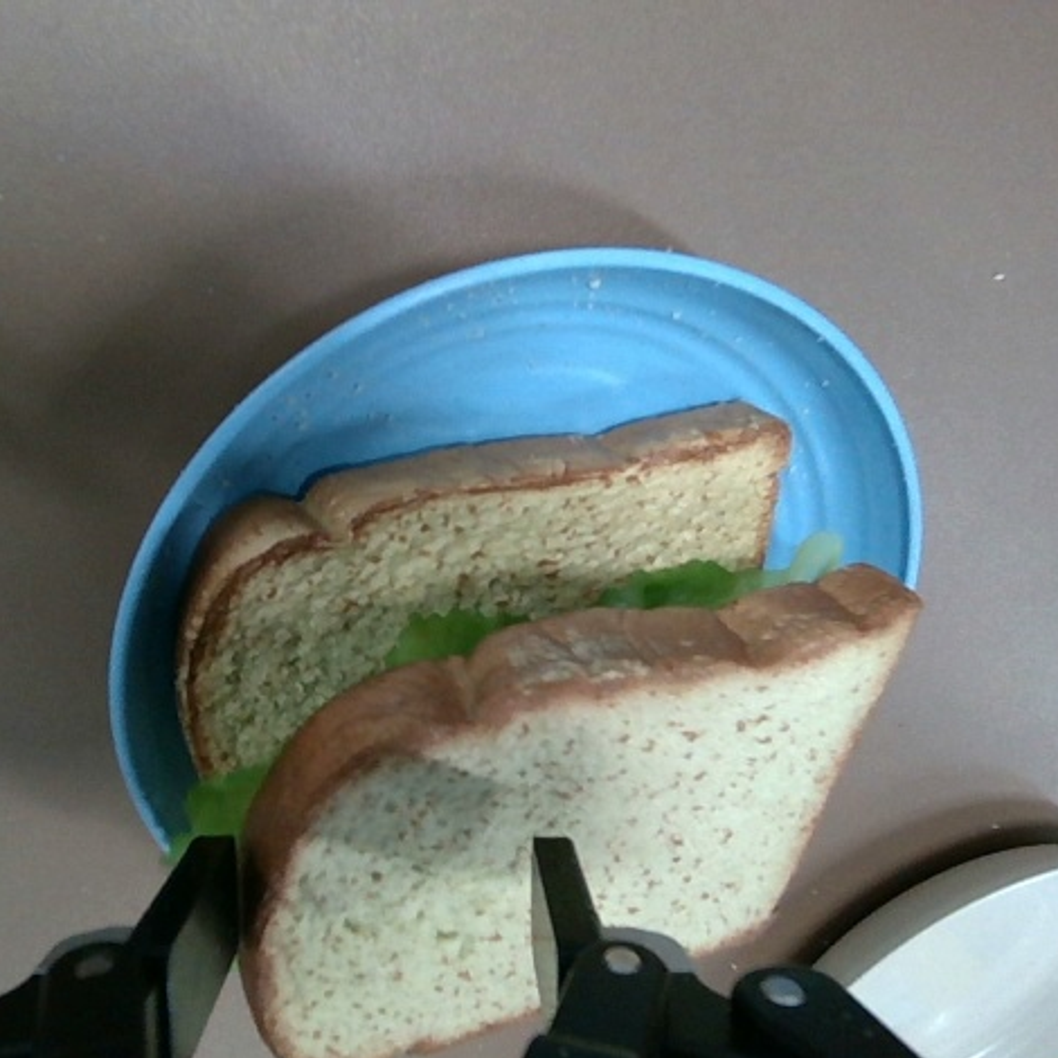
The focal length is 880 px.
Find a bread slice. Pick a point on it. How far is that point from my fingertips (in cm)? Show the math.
Where the fingertips would meet: at (383, 880), depth ~ 16.4 cm
Bread slice: at (678, 741), depth ~ 17.3 cm
Forward = object depth - fingertip depth = 17.3 - 16.4 = 0.9 cm
Right of the fingertips ~ 5.8 cm
Down from the fingertips ~ -2.4 cm
Distance = sqrt(forward**2 + right**2 + down**2) = sqrt(0.9**2 + 5.8**2 + (-2.4)**2) = 6.3 cm
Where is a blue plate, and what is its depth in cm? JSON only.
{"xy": [588, 338], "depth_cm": 18.9}
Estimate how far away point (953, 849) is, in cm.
34.2
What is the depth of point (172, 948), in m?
0.123
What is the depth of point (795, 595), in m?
0.187
